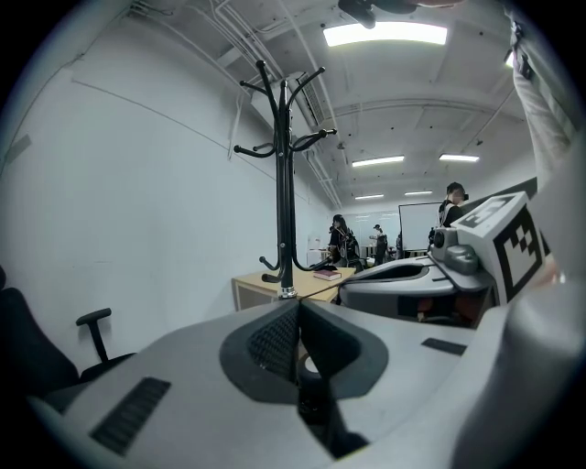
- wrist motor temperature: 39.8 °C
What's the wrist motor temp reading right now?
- The wrist motor temperature reads 39.8 °C.
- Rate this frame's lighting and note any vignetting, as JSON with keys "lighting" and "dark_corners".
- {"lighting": "bright overhead", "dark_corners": true}
- Depth reading at point (260,265)? Round it.
- About 6 ft.
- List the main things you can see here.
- A black coat rack, a wooden table, a black office chair, grey gripper parts, a black-and-white marker block, ceiling lights and several people.
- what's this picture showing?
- A wide-angle wrist or gripper camera view of a white-walled room with a black coat rack, grey gripper hardware up close, and a few people in the background.
